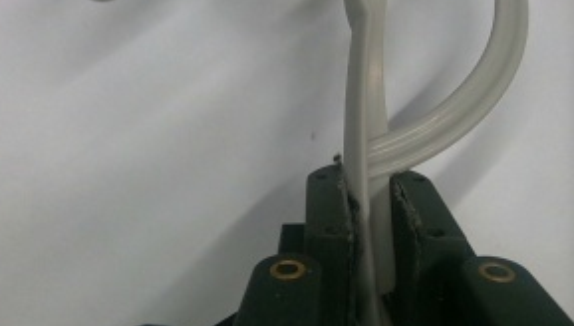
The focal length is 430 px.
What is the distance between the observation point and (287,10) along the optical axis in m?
0.158

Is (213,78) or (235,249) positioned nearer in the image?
(235,249)

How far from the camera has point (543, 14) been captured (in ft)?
0.506

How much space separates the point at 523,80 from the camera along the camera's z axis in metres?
0.143

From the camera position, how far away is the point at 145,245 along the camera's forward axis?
0.124 meters

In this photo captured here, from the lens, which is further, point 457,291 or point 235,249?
point 235,249

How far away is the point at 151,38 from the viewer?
0.506 feet

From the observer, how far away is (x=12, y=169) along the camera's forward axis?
135 mm

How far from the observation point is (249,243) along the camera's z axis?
0.123 meters

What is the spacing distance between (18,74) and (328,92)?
10.2 cm

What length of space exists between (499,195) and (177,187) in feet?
0.318

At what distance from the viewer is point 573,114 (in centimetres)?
13.6

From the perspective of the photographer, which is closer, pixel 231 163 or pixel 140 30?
pixel 231 163

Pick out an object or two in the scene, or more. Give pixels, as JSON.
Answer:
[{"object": "hook", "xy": [487, 56]}, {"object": "grey plastic hanger", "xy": [364, 183]}]

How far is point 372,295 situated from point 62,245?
3.50 inches

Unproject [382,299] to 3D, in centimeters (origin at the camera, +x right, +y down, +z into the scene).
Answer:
(1.9, 2.8, 8.5)

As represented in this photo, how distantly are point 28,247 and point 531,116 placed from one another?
15.8 cm

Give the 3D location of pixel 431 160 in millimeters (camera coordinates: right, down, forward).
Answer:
(42, -1, 122)
